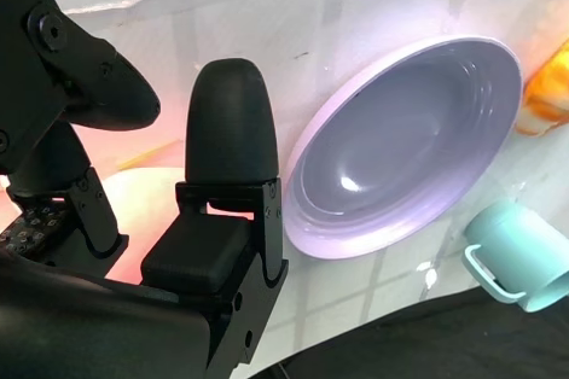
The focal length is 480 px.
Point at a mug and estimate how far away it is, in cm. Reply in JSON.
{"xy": [526, 255], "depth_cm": 44.5}
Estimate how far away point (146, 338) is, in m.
0.078
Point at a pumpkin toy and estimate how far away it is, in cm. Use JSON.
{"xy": [562, 80], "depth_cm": 34.1}
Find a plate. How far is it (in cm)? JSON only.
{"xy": [405, 145], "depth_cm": 36.6}
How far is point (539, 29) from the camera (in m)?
0.350
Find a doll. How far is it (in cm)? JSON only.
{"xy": [133, 188], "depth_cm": 28.0}
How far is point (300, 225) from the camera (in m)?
0.360
